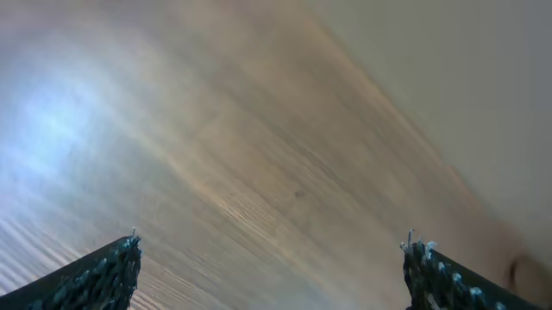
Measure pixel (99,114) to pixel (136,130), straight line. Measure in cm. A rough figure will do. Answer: approx. 4 centimetres
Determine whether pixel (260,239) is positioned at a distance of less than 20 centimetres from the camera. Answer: no
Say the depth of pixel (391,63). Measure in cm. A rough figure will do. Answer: approx. 51 centimetres
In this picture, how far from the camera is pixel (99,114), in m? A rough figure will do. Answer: approx. 0.32 metres
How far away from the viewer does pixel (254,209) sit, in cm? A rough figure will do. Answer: approx. 37 centimetres
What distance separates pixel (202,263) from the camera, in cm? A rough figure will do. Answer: approx. 33 centimetres
